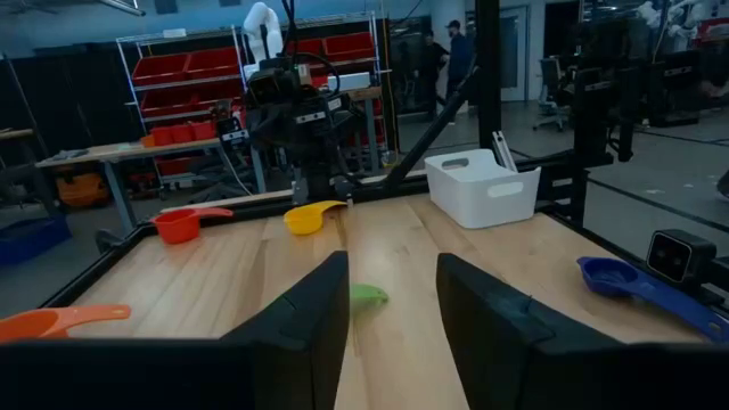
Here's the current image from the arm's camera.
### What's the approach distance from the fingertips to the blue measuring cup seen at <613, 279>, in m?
approx. 0.248 meters

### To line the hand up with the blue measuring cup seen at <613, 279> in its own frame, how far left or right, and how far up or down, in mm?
254 millimeters to the right and 150 millimeters down

